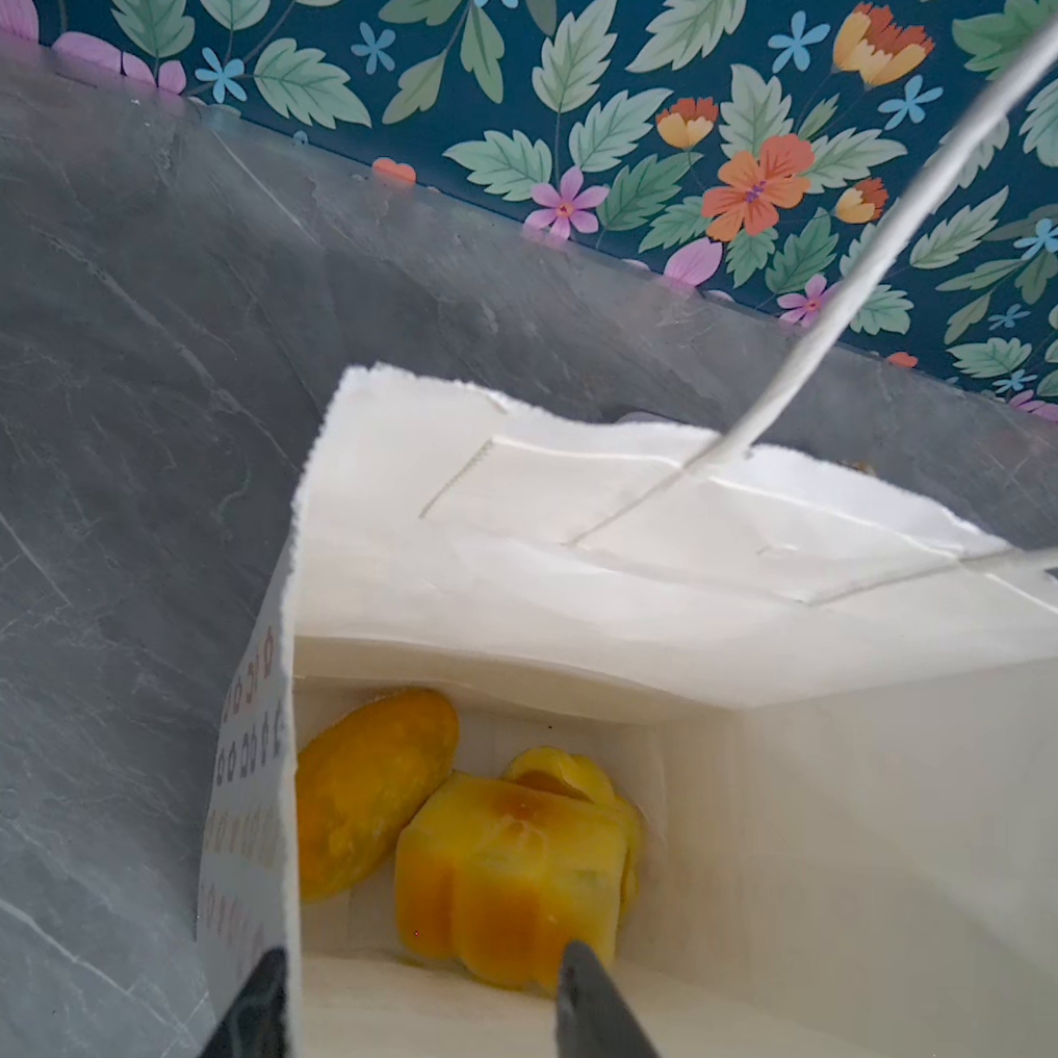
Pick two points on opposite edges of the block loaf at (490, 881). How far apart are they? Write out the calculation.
True size ≈ 9.1 cm
Opposite edges: (395, 869), (620, 899)
Size in the image = √((620 − 395)² + (899 − 869)²) = 227 px
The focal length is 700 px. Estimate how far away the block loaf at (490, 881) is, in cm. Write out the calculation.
Distance = focal length × true size / size in the image = 700 × 9.1 / 227 = 28.1 cm
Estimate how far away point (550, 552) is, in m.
0.169
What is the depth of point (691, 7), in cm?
41.2
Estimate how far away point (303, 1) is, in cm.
41.5
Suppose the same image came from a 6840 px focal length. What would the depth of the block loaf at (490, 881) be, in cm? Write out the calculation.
Distance = focal length × true size / size in the image = 6840 × 9.1 / 227 = 274.2 cm
